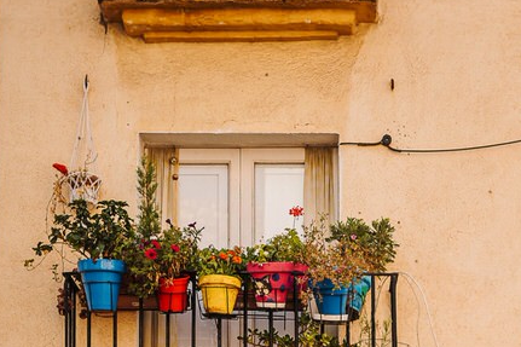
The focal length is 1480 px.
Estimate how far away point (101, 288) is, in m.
7.28
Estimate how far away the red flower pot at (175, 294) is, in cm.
733.6
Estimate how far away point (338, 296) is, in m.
7.27
